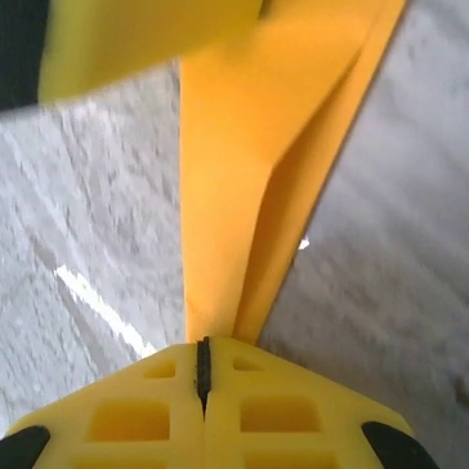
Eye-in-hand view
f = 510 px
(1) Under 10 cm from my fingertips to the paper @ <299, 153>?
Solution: yes
